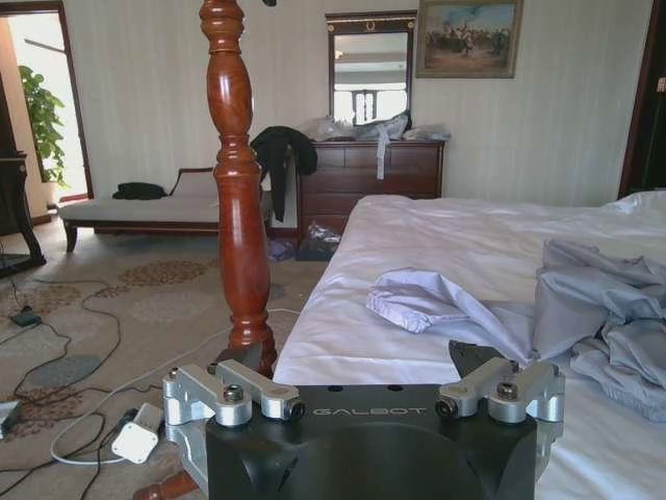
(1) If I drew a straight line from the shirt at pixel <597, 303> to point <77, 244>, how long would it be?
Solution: 13.6 ft.
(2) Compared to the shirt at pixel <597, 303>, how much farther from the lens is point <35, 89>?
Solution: 14.0 ft.
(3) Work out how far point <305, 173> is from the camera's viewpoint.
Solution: 10.7 ft.
